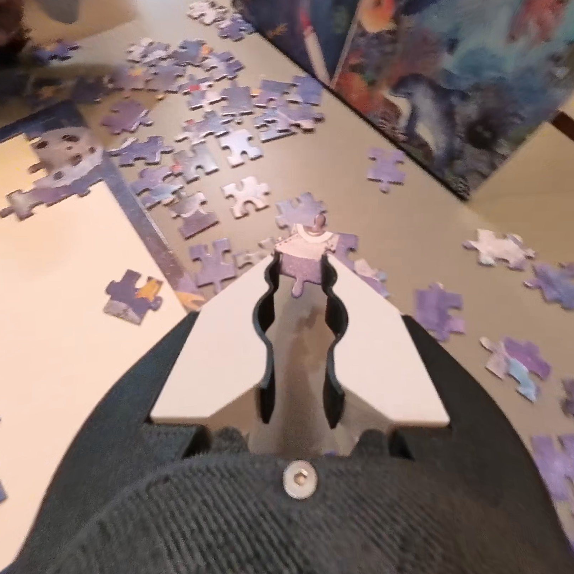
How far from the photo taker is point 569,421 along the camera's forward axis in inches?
6.26

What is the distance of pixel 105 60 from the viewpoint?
0.270 meters

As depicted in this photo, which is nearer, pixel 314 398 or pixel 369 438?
pixel 369 438

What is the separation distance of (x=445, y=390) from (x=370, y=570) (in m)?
0.041

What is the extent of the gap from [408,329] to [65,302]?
0.212 meters

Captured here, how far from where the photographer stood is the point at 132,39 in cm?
27.9

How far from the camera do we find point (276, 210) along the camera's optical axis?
0.214 metres

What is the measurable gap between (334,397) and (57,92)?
34.4 cm

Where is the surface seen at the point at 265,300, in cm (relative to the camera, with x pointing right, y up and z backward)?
(-0.7, -0.5, -10.1)

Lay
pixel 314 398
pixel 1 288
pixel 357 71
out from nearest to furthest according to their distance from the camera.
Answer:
pixel 314 398, pixel 1 288, pixel 357 71

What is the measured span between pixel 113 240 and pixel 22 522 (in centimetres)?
16.3

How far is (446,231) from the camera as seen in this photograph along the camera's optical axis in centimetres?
20.1

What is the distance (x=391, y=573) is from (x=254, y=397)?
0.040 metres

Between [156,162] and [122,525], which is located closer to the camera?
[122,525]

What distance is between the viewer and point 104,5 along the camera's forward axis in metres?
0.297

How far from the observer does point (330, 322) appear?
0.370ft

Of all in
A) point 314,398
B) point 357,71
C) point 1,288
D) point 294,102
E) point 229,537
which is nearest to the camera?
point 229,537

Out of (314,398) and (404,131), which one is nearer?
(314,398)

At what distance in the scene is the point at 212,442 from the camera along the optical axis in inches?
2.61

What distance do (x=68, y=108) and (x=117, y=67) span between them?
5.9cm

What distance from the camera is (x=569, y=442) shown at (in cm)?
15.5

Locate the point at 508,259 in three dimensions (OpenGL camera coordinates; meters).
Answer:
(0.156, 0.019, -0.191)

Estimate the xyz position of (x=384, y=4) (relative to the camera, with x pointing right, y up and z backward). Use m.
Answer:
(0.067, 0.192, -0.187)
